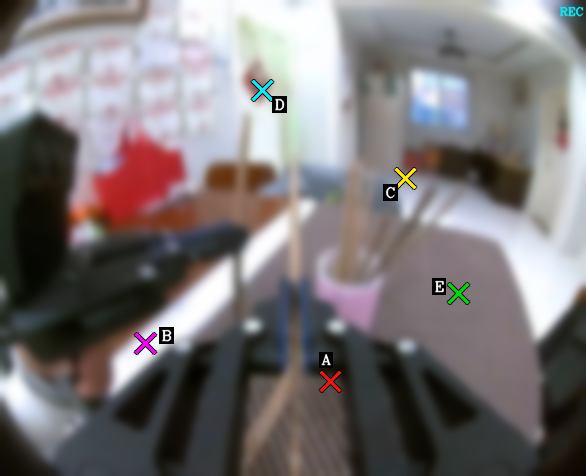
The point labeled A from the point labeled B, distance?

Approx. 32 centimeters.

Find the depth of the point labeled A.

Approx. 26 centimeters.

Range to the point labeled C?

Approx. 351 centimeters.

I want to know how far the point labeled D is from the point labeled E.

Approx. 209 centimeters.

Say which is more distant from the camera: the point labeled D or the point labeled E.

The point labeled D.

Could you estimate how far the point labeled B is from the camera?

Approx. 31 centimeters.

